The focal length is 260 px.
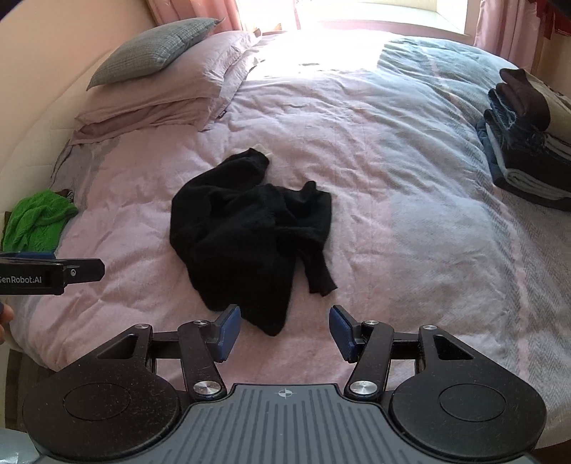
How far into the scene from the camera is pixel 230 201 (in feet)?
1.532

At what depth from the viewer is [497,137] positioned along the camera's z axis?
39.5cm

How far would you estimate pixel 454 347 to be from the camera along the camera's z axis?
0.071 meters

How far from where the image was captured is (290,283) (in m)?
0.386

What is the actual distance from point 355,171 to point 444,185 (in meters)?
0.175

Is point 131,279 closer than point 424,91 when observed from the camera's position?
Yes

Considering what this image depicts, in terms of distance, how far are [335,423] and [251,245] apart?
35.4 centimetres

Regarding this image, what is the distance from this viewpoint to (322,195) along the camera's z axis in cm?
46.2

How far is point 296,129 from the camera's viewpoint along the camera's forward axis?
553mm

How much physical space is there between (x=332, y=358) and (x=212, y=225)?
11.07 inches

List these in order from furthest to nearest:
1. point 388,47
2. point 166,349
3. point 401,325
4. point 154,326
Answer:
point 388,47, point 154,326, point 401,325, point 166,349

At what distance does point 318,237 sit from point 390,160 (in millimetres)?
229

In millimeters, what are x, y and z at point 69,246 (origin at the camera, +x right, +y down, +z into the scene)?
(-585, 1, 567)

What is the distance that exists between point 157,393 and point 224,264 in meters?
0.336

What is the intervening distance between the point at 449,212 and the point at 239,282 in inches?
14.42

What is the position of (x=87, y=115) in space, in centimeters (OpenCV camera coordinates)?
(-66.9, -45.5, 65.9)

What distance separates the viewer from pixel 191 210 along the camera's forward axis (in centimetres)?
46.1

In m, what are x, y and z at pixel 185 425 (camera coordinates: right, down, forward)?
(-0.020, 0.038, 0.044)

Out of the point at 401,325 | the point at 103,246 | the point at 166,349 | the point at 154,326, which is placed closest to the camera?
the point at 166,349

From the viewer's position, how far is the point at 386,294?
356mm

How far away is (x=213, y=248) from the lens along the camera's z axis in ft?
1.287

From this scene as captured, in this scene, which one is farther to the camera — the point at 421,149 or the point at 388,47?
the point at 388,47

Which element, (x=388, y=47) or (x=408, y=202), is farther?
(x=388, y=47)
